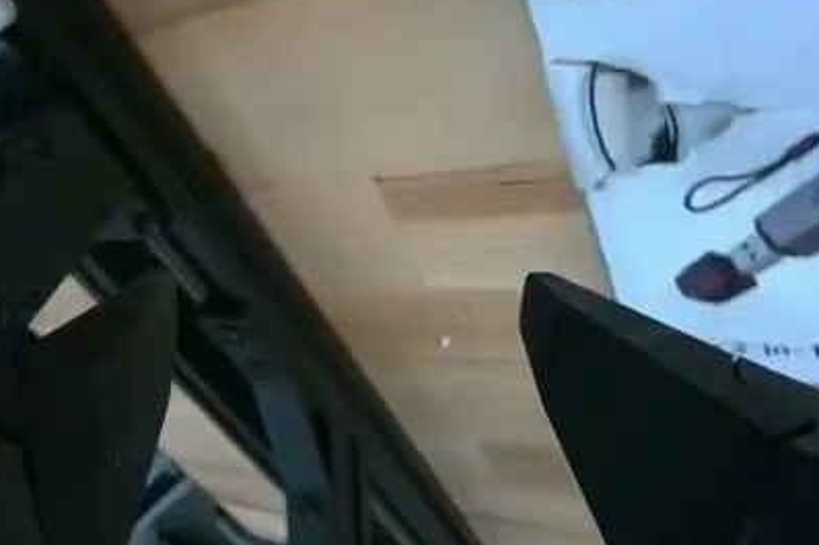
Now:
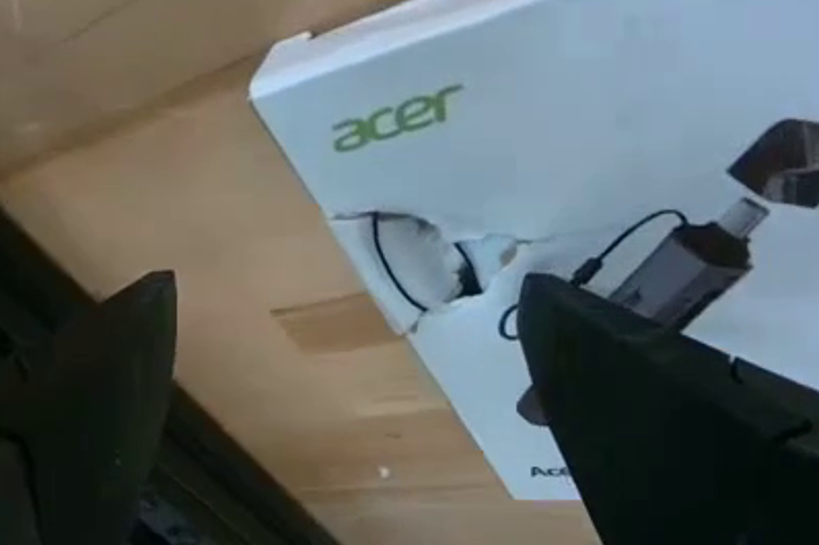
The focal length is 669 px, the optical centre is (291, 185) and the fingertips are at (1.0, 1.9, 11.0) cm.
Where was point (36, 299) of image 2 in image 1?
[165, 145]
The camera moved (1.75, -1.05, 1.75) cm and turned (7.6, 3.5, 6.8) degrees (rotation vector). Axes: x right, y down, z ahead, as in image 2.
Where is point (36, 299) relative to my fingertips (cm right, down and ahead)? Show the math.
Match in image 1: (165, 145)
Lens distortion: small
Without the rotation = (165, 145) rotated by (-7.6, -3.5, -6.8) degrees = (123, 252)
Shift in x = 123 - 36 = 87 px
Pixels from centre = 123 - 291 = -168 px
Depth = (focal length * move right - pixels from centre * move ahead) / shift = (669 * 1.75 - (-168) * 1.75) / 87 = (1170.75 - (-294)) / 87 = 1464.75 / 87 = 16.8 cm
Right of the camera = (x - centre x) * depth / focal length = (36 - 291) * 16.8 / 669 = -6.4 cm
Down from the camera = (y - centre y) * depth / focal length = (299 - 185) * 16.8 / 669 = 2.9 cm
From the fingertips = (right, down, depth) - fingertips = (-6.4, 2.9, 16.8) - (1.0, 1.9, 11.0) = (-7.4, 1.0, 5.8) cm
Between the fingers? no
